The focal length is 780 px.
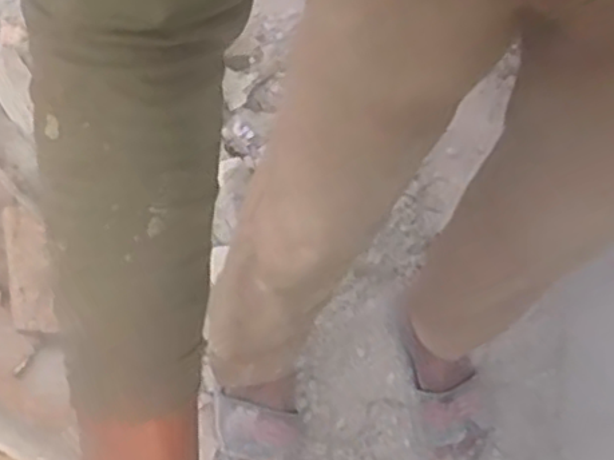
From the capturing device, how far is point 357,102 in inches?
24.94

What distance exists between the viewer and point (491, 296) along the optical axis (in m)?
1.012

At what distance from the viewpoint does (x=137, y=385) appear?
32.2 centimetres

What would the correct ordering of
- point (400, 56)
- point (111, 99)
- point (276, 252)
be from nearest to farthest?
point (111, 99), point (400, 56), point (276, 252)

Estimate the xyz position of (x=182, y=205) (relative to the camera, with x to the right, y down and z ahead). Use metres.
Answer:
(-0.053, -0.010, 0.327)

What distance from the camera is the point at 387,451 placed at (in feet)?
4.090

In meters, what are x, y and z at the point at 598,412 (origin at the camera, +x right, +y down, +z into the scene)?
(0.374, 0.238, 1.181)

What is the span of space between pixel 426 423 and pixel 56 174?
1015mm

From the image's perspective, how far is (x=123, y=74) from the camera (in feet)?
0.981

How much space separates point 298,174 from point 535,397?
73.5cm

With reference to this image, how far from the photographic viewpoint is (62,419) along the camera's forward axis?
99.4cm

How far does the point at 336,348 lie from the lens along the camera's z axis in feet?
4.100

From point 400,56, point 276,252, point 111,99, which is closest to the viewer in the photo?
point 111,99

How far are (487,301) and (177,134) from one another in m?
0.750

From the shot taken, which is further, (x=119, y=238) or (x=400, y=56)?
(x=400, y=56)

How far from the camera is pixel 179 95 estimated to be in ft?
1.058

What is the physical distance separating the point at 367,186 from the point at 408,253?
662 millimetres

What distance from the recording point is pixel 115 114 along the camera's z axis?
0.986 feet

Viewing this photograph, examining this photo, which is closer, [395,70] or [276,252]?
[395,70]

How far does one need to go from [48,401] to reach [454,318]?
1.749 ft

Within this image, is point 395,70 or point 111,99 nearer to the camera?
point 111,99

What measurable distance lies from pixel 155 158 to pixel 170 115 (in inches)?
0.78

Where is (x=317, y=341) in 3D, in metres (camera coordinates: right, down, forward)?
(0.008, 0.168, 1.243)
